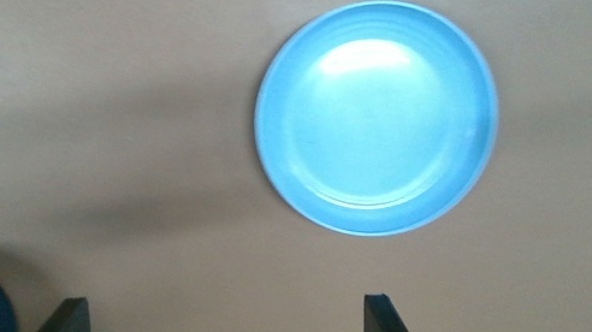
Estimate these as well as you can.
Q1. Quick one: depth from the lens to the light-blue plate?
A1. ~15.7 inches

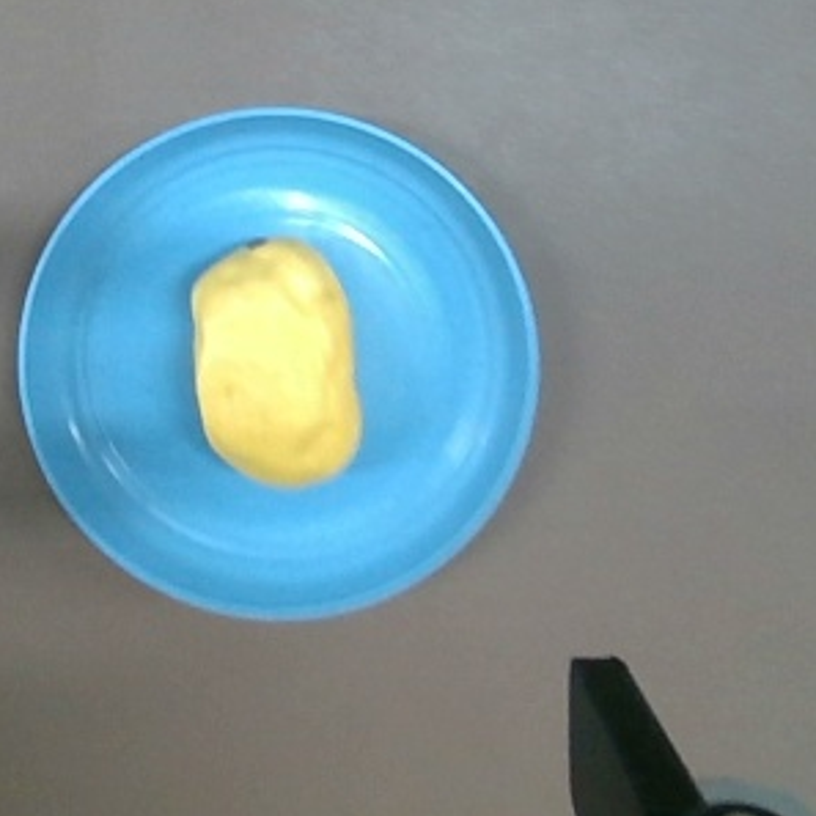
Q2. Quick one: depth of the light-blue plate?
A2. ~16.5 inches

